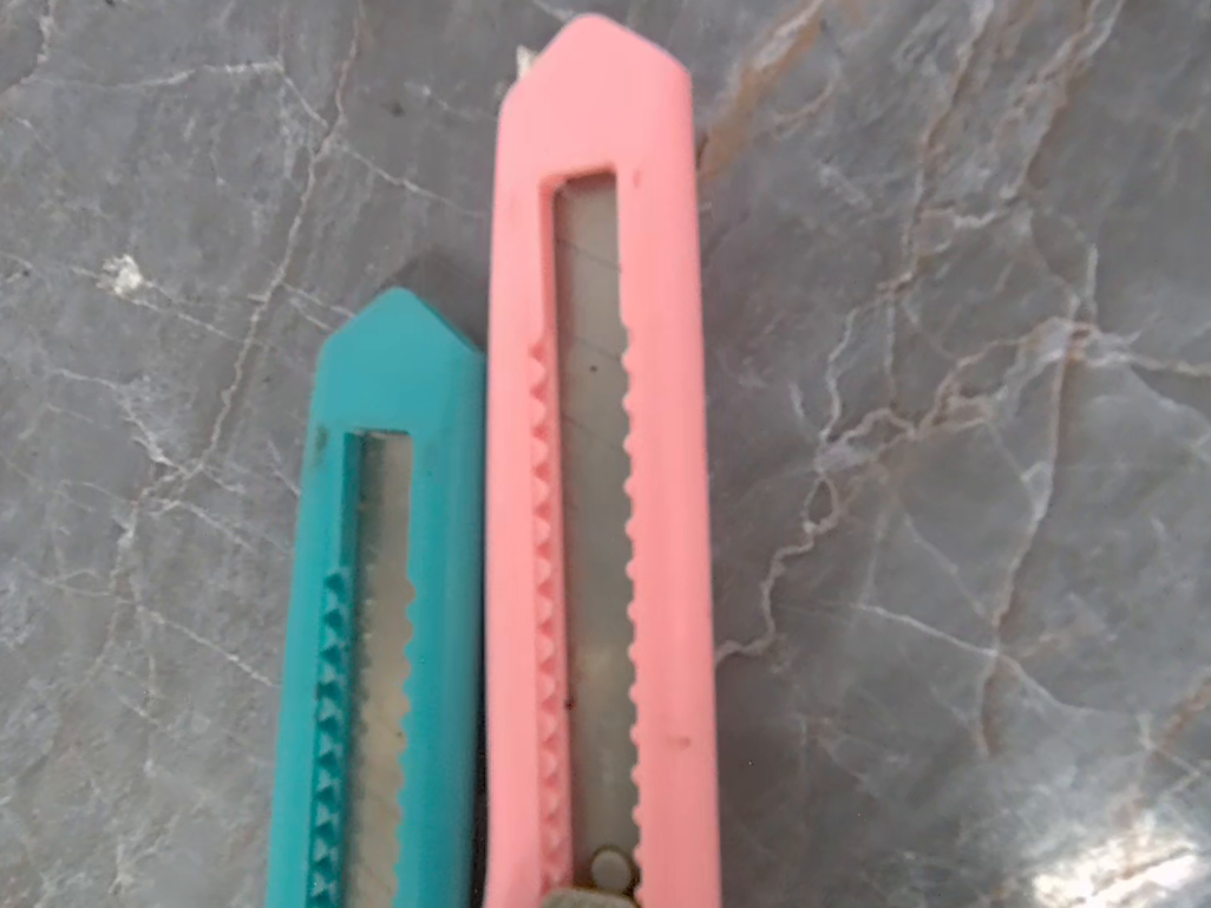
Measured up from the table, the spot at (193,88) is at 0 mm.
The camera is 101 mm above the table.
